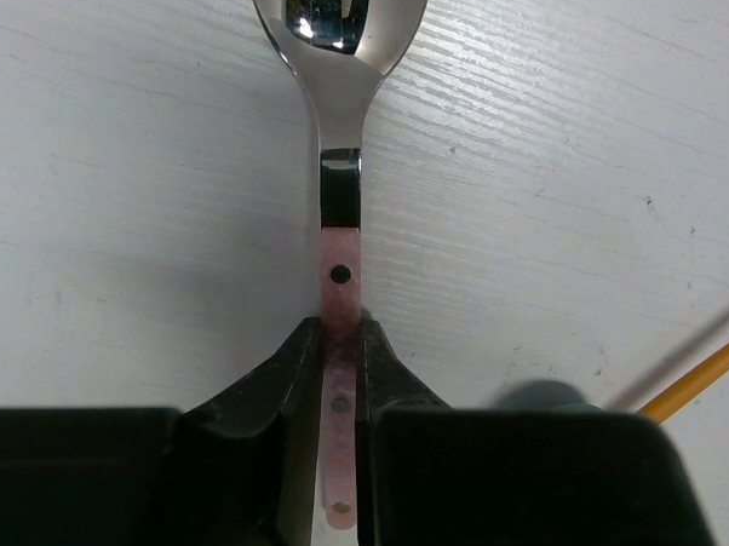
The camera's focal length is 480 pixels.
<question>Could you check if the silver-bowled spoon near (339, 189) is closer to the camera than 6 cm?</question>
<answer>no</answer>
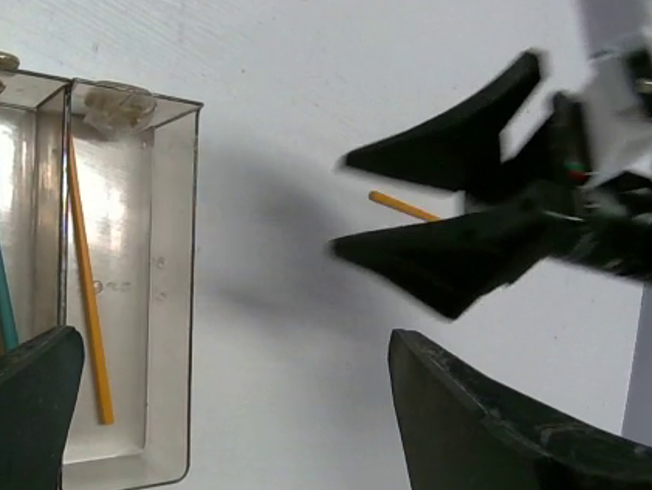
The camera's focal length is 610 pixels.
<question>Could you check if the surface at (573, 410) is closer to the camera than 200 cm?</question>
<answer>yes</answer>
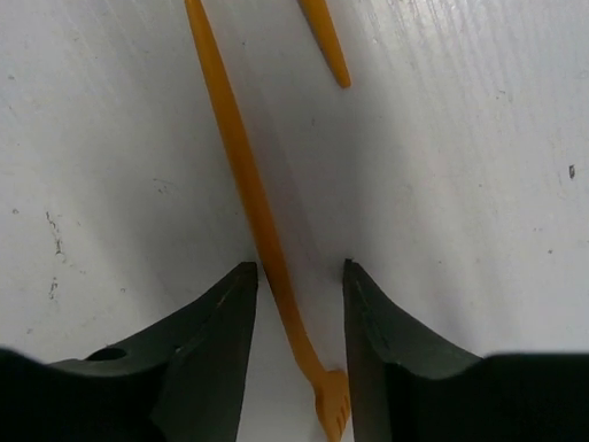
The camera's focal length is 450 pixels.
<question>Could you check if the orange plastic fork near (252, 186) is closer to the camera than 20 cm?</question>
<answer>yes</answer>
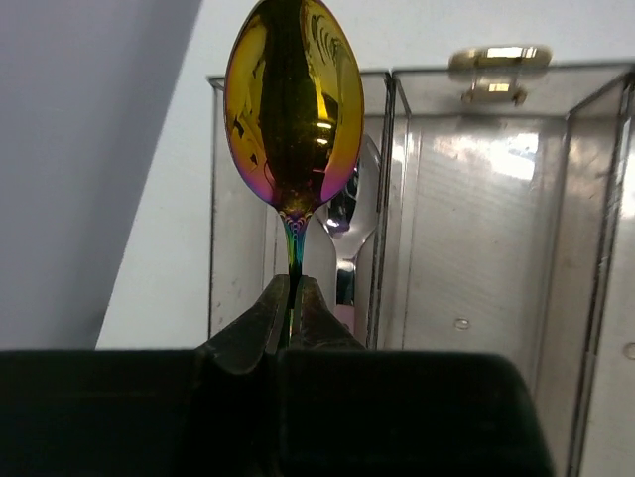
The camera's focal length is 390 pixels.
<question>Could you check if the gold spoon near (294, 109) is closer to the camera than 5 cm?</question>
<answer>no</answer>
